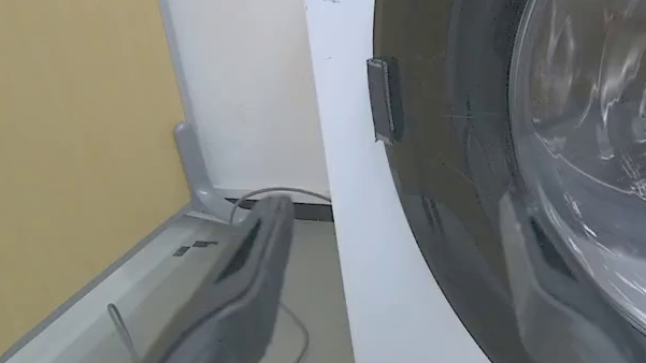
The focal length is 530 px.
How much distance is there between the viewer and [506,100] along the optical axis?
1.242ft

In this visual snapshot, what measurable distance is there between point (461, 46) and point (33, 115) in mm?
707

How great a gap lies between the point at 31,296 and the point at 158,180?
0.300m

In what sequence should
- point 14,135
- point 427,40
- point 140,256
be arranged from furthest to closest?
1. point 140,256
2. point 14,135
3. point 427,40

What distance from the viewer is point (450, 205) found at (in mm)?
396

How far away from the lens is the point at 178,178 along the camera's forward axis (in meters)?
1.122

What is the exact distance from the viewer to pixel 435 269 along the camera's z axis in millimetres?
429

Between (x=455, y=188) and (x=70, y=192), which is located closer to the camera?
(x=455, y=188)

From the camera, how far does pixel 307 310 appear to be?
920 millimetres

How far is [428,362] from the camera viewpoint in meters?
0.518

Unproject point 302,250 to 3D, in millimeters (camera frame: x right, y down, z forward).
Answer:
(-41, 140, 1080)

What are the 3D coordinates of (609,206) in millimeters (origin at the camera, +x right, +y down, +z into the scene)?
(236, 21, 404)

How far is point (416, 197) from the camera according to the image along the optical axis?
1.310 feet

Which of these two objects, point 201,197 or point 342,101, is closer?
point 342,101

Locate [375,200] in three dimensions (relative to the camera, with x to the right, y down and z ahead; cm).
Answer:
(4.4, 1.6, 44.8)

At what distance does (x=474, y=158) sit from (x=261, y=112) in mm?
749

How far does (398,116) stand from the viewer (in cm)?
37.2

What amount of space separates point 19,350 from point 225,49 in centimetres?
60.5

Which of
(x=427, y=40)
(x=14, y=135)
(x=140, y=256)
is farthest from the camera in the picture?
(x=140, y=256)

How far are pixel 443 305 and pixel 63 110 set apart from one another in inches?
26.98

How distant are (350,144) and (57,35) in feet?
2.022

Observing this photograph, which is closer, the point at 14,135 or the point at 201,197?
the point at 14,135

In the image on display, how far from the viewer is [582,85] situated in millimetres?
376
